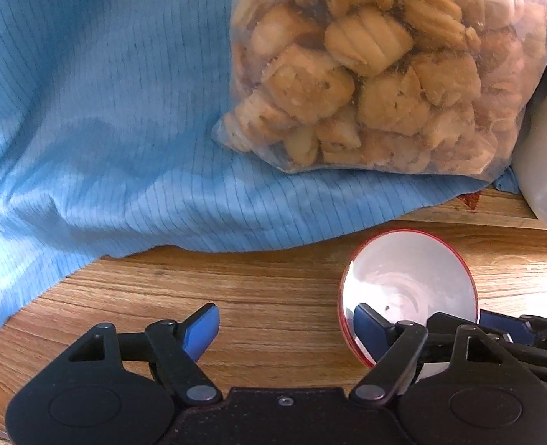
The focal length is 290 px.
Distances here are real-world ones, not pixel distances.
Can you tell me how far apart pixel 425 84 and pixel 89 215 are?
0.577 ft

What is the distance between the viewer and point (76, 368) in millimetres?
57

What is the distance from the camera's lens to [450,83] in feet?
0.263

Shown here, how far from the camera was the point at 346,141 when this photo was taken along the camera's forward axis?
114mm

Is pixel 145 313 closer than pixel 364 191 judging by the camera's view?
No

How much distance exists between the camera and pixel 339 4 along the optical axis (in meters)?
0.070

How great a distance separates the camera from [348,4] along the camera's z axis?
0.226 feet

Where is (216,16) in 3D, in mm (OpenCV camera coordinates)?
(-33, -117, 131)

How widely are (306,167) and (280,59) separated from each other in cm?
5.4

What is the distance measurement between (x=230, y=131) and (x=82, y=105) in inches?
4.50

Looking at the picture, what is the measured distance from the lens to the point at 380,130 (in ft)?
0.346

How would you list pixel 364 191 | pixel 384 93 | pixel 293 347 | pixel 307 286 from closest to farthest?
1. pixel 384 93
2. pixel 364 191
3. pixel 293 347
4. pixel 307 286

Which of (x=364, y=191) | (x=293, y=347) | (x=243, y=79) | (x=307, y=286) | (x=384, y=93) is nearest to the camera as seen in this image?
(x=384, y=93)

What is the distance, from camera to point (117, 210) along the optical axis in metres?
0.140

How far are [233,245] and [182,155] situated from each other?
0.056 m

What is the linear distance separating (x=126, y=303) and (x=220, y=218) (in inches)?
4.11

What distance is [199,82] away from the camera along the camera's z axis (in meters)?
0.156

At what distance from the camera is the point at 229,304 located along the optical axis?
6.88 inches

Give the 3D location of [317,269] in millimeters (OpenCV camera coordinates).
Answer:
(29, 31, 186)

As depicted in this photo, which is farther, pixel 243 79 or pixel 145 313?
pixel 145 313

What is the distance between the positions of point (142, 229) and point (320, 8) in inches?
5.18

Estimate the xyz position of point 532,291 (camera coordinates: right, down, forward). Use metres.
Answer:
(0.216, 0.054, 0.162)

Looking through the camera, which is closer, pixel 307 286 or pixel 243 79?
pixel 243 79
